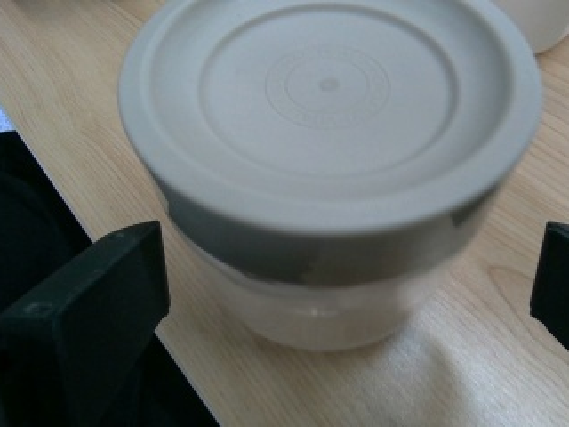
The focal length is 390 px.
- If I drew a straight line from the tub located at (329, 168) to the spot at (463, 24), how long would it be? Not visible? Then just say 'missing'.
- 4.6 centimeters
